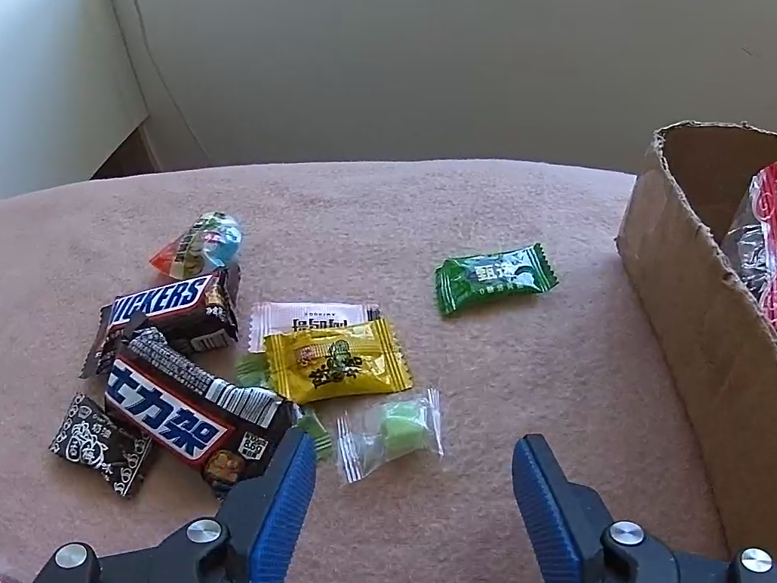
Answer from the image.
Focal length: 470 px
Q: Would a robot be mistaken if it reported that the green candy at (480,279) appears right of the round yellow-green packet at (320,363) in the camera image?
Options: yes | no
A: no
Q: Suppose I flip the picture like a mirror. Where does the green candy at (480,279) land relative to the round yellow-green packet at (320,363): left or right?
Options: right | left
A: left
